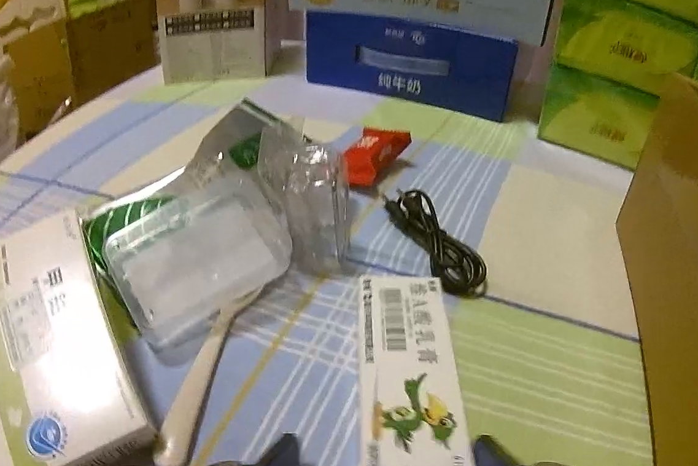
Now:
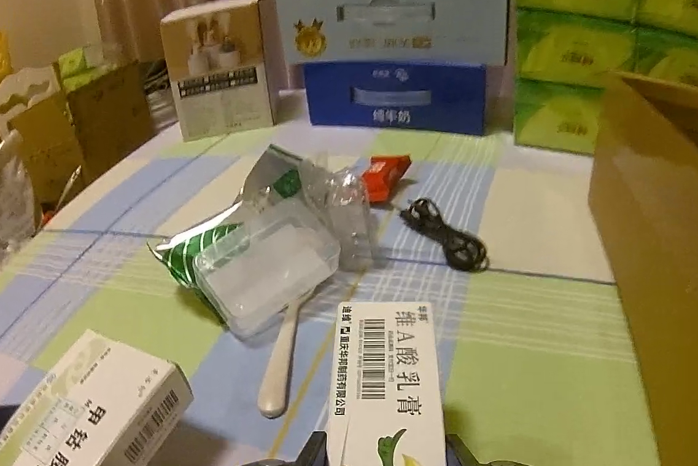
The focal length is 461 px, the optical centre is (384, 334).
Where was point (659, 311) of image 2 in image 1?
out of view
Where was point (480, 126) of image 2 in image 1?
[500, 111]
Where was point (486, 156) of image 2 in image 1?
[501, 147]
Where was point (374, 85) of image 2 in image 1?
[384, 45]
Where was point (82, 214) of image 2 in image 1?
[36, 157]
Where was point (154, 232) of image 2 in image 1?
[99, 189]
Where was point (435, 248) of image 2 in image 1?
[421, 257]
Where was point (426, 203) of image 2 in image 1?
[420, 196]
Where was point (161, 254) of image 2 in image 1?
[80, 225]
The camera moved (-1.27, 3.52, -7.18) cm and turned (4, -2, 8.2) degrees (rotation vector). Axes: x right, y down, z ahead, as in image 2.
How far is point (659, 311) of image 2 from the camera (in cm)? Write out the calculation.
Same point in image 1: out of view, so can't triangulate
Depth by eye ≈ 21.5 cm
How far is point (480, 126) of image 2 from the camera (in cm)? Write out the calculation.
Same point in image 1: (500, 111)
Lens distortion: too large to triangulate
Depth by eye ≈ 49.6 cm
